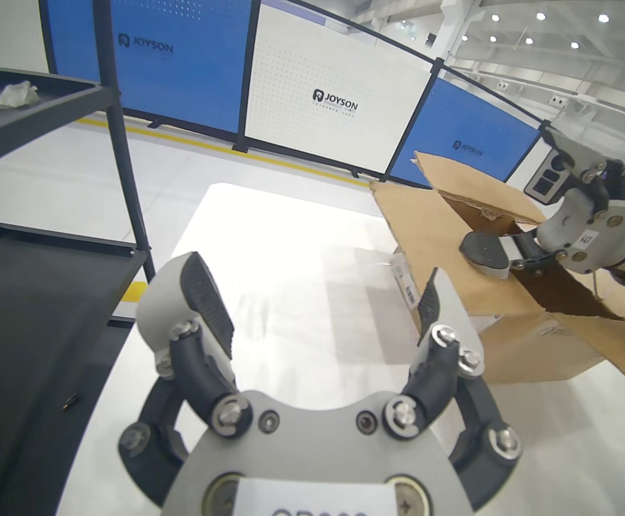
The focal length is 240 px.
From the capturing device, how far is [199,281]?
0.312 ft

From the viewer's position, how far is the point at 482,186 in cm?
43.2

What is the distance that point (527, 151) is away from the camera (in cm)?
241.9

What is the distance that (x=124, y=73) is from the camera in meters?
1.641

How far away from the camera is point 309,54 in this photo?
1737mm

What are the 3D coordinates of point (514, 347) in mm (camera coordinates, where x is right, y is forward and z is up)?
(206, 235, -95)

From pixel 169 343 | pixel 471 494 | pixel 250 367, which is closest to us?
pixel 471 494

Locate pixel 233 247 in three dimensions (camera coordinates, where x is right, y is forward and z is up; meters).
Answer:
(-0.137, 0.372, 0.016)

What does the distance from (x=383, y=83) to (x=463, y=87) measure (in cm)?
79.4

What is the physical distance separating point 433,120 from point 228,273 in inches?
101.14

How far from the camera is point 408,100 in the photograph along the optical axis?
203.6cm

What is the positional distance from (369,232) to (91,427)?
0.503 meters

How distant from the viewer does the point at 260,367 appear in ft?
0.829

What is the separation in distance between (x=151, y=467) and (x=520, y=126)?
3.328 m

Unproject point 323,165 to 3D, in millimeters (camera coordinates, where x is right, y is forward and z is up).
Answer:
(43, 2476, 985)

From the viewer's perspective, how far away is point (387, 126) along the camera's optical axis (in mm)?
2174

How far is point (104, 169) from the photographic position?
4.415 feet

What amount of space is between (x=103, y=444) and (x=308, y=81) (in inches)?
91.58

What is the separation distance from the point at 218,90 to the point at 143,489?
239.0 cm

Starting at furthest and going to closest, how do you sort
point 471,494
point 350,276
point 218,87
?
1. point 218,87
2. point 350,276
3. point 471,494

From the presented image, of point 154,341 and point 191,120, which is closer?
point 154,341

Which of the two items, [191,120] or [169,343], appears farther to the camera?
[191,120]
